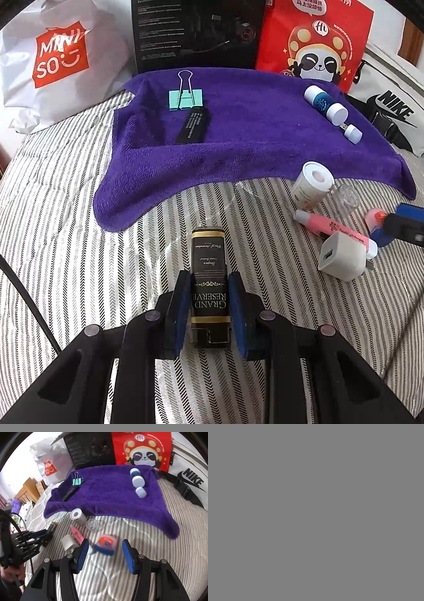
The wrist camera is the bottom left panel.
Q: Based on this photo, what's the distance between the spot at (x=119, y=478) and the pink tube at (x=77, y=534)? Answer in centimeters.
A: That's roughly 22 cm.
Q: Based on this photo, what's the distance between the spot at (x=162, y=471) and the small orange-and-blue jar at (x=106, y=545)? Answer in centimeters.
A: That's roughly 34 cm.
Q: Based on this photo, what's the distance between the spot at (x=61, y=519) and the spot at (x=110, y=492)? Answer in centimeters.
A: That's roughly 16 cm.
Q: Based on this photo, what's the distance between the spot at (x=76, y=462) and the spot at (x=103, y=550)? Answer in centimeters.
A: That's roughly 40 cm.
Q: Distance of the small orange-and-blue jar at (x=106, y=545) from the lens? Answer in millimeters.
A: Roughly 131 mm.
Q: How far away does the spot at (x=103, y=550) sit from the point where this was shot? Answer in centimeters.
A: 13 cm.
